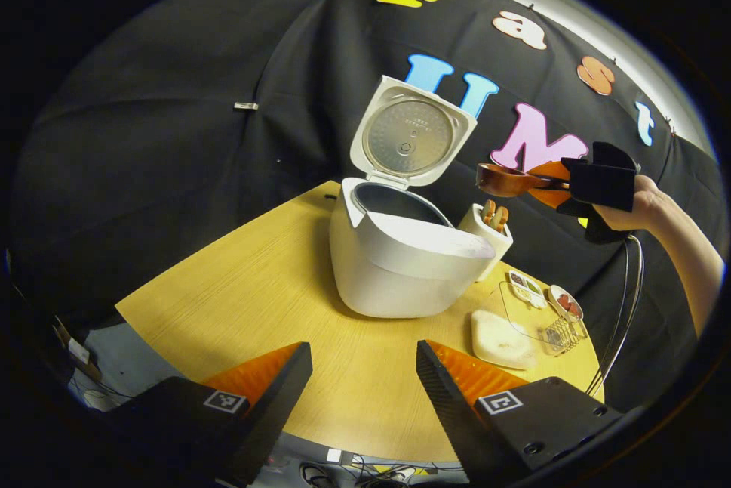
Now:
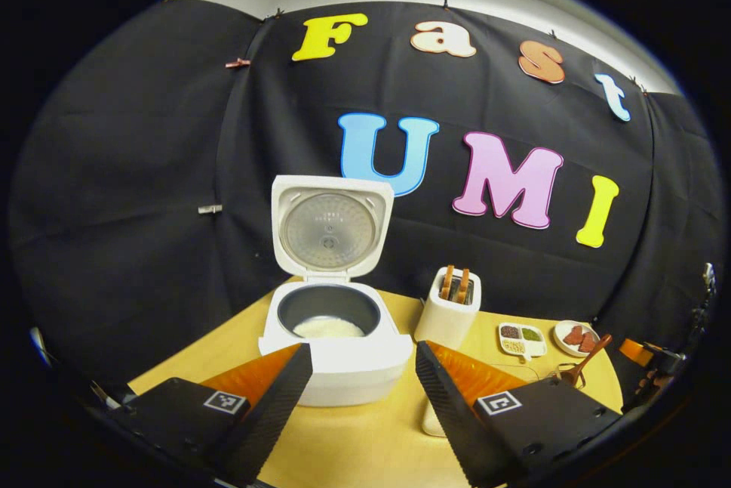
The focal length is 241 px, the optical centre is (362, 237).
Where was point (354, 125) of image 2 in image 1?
[423, 65]
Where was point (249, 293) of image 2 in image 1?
[261, 200]
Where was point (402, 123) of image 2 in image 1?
[467, 77]
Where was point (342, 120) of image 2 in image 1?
[412, 58]
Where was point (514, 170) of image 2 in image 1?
[548, 144]
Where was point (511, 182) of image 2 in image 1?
[543, 152]
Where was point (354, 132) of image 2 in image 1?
[421, 70]
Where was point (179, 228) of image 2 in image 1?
[209, 118]
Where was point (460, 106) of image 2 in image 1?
[519, 82]
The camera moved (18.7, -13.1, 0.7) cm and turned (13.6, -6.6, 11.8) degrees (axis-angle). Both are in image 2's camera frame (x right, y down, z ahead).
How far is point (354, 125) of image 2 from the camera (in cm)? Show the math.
Match in image 1: (423, 65)
Lens distortion: too large to triangulate
Estimated depth: about 72.1 cm
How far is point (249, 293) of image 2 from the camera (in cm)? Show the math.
Match in image 1: (261, 200)
Lens distortion: too large to triangulate
Estimated depth: about 94.3 cm
